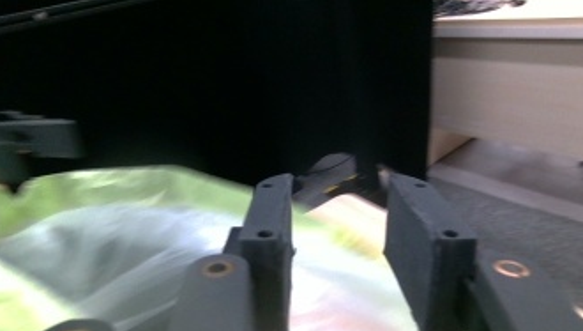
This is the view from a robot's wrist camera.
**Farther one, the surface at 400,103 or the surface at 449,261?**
The surface at 400,103

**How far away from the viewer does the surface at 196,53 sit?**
1.34 metres

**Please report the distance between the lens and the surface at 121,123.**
1.25 metres

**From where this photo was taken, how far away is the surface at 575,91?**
1.28 metres

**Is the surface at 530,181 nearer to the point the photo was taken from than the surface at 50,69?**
No

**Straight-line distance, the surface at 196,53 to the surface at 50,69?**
0.44 metres

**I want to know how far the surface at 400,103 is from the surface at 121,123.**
1.01 metres

